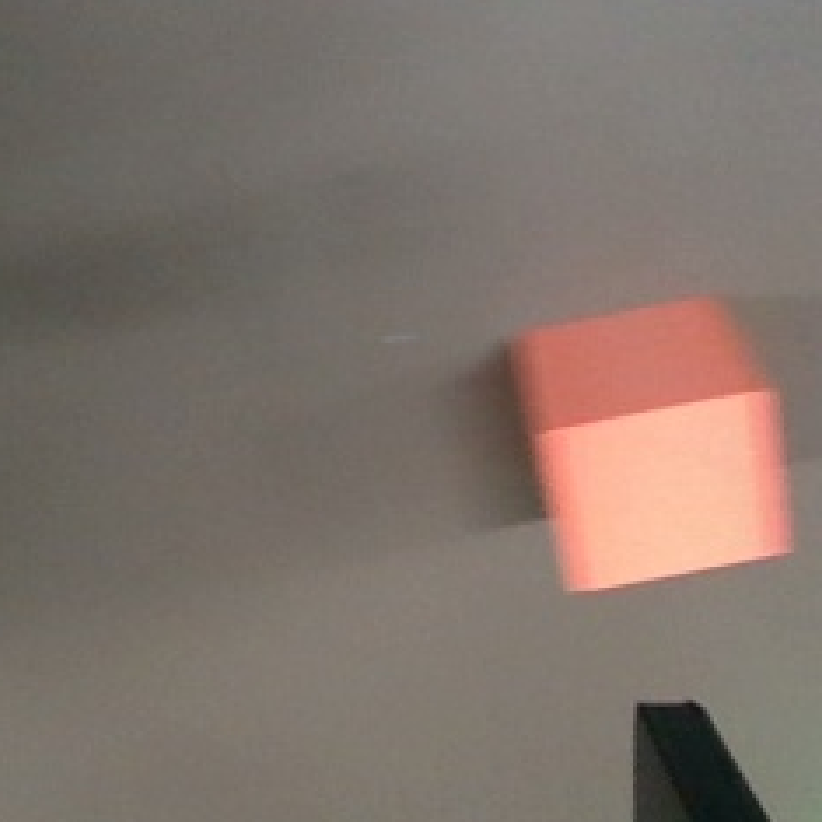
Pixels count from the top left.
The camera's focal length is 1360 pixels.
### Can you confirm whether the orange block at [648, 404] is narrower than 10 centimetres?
Yes.

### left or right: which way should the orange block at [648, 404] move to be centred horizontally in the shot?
Left.

